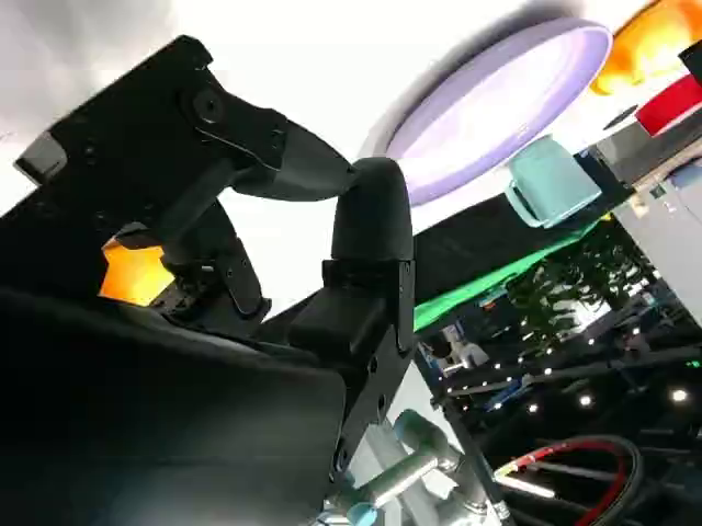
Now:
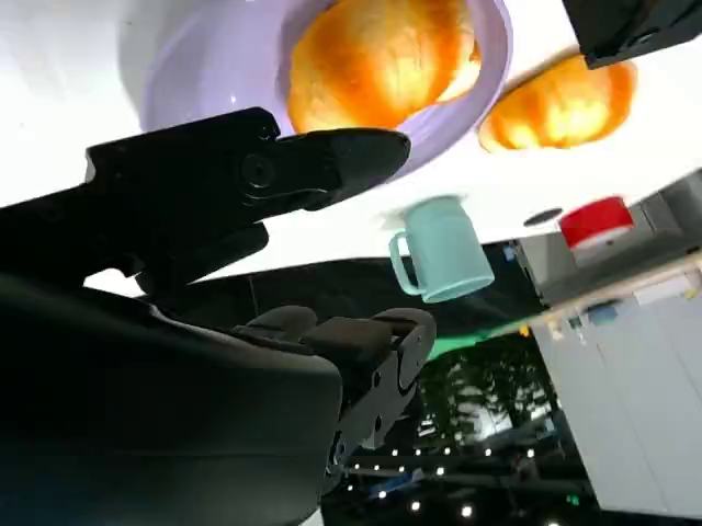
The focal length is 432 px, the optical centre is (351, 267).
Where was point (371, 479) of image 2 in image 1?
[483, 394]
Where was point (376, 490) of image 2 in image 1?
[491, 403]
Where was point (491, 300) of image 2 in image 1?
hidden
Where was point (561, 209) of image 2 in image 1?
[637, 105]
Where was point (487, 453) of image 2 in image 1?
[591, 342]
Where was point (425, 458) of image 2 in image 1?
[530, 363]
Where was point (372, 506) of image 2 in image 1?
[491, 419]
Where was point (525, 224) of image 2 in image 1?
[605, 128]
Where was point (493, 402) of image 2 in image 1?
[586, 293]
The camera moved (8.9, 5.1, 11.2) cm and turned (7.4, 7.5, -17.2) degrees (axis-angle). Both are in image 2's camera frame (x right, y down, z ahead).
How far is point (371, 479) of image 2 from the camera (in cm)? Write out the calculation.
Same point in image 1: (483, 394)
Lens distortion: small
With the camera's turn undone = (483, 394) rotated by (-7.4, -7.5, 17.2) degrees = (377, 479)
Parallax in x = 377 - 371 = 6 px, too small to triangulate
Estimated depth ≈ 454.8 cm
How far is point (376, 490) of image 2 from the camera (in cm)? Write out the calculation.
Same point in image 1: (491, 403)
Lens distortion: small
With the camera's turn undone = (491, 403) rotated by (-7.4, -7.5, 17.2) degrees = (382, 491)
Parallax in x = 382 - 376 = 6 px, too small to triangulate
Estimated depth ≈ 453.6 cm
